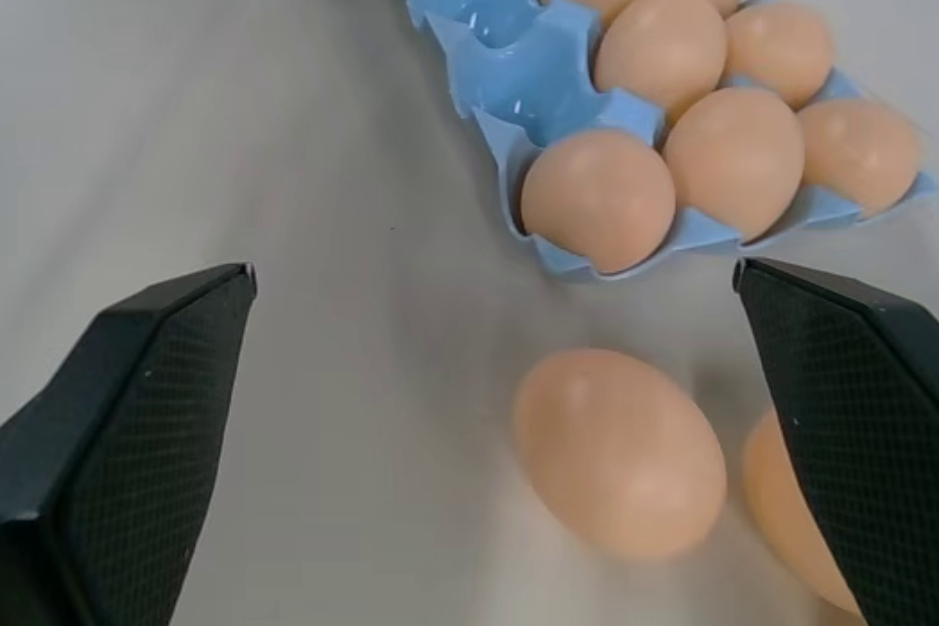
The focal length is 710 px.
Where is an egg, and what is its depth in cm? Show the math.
Location: (620, 452)
Edges: (533, 368), (703, 538)
Span in the image = √((703 − 533)² + (538 − 368)²) = 240 px
Real span ≈ 5.0 cm
Depth = focal length × real span ÷ span in the image = 710 × 5.0 ÷ 240 = 14.8 cm
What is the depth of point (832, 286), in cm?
8.4
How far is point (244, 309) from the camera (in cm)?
10.2
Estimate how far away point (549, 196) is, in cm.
18.6
